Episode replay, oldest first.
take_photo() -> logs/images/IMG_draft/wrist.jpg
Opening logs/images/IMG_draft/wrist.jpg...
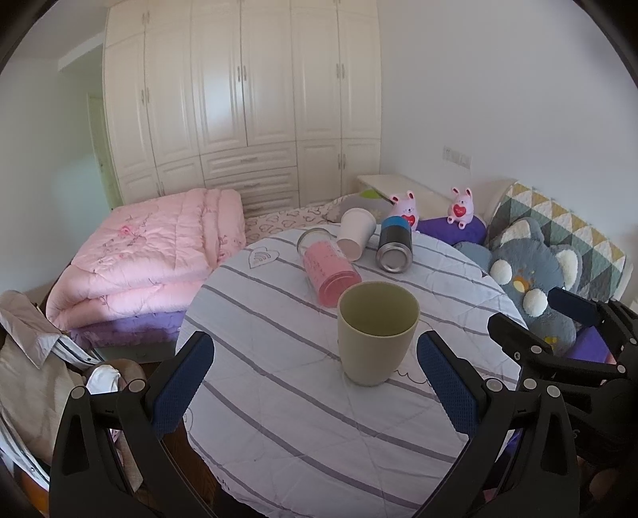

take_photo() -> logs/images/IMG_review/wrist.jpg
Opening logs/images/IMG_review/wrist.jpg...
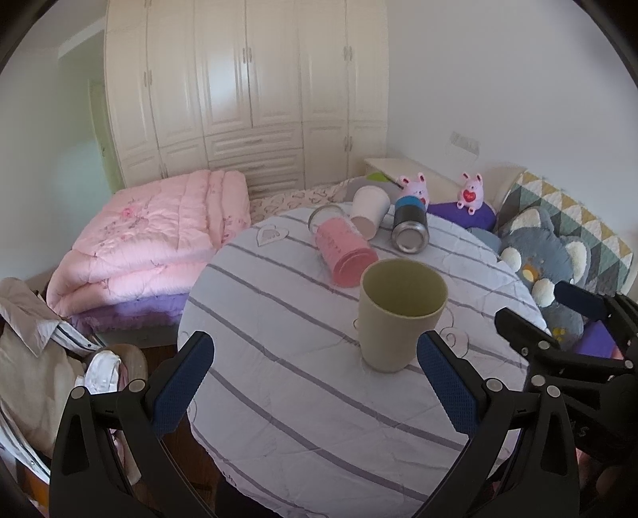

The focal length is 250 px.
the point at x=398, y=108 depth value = 1.67 m
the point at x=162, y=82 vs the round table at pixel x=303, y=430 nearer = the round table at pixel x=303, y=430
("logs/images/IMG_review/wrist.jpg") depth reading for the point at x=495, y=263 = 0.36 m
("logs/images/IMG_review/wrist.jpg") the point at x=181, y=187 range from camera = 1.15 m
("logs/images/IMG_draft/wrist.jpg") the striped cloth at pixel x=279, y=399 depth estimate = 0.24 m
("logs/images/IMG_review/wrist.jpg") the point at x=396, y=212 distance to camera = 0.41 m
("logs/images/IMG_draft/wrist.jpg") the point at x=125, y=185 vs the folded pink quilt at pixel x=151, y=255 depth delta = 0.78 m
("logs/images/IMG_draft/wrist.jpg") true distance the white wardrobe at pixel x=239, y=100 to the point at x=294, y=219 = 1.06 m
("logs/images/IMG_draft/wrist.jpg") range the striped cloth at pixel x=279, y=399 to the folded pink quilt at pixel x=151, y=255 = 0.80 m
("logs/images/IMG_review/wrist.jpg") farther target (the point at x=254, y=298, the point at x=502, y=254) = the point at x=502, y=254
